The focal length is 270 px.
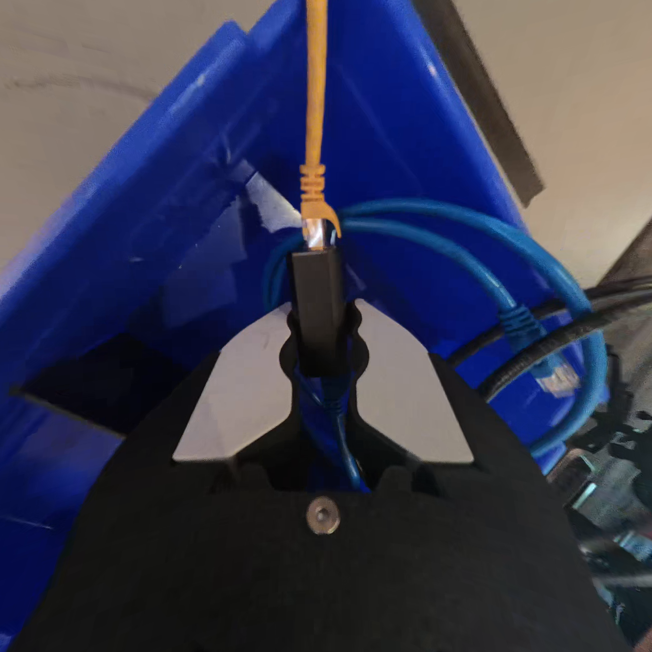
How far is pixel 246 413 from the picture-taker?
0.072 meters

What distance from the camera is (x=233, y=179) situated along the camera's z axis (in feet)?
0.414

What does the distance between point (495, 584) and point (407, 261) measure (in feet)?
0.465

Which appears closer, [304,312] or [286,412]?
[286,412]

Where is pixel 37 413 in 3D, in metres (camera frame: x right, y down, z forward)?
(-0.143, 0.043, 0.136)

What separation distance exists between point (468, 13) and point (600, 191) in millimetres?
188

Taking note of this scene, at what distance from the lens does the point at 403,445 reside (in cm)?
6.5

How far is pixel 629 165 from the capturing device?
0.245 meters

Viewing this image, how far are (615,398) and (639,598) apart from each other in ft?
2.976

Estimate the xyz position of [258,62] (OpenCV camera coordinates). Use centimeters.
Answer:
(-1.7, -6.6, 6.9)

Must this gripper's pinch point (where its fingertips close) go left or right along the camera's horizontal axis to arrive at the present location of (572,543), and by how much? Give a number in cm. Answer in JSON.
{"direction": "right", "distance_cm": 4.5}

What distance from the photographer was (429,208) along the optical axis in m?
0.096

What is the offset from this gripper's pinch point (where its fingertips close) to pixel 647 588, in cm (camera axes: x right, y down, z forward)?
(93.8, 77.5, 65.4)

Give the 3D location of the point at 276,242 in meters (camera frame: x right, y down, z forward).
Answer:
(-0.030, -0.050, 0.166)

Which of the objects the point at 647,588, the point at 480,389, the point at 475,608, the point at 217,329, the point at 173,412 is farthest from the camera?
the point at 647,588

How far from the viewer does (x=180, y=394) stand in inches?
3.06

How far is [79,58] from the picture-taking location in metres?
0.119

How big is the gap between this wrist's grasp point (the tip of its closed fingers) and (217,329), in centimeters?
7.2

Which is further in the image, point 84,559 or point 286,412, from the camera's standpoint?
point 286,412

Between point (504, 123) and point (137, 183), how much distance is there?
0.242 metres

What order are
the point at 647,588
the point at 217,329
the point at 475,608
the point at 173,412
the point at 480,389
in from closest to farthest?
the point at 475,608 < the point at 173,412 < the point at 480,389 < the point at 217,329 < the point at 647,588

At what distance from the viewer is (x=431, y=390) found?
8.0cm

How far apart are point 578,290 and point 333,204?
0.395 feet

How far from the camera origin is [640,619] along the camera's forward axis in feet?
2.530

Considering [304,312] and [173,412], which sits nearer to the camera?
[173,412]

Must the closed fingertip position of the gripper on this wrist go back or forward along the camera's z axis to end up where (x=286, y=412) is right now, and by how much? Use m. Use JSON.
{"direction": "back", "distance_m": 0.071}

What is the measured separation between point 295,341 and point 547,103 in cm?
25.9
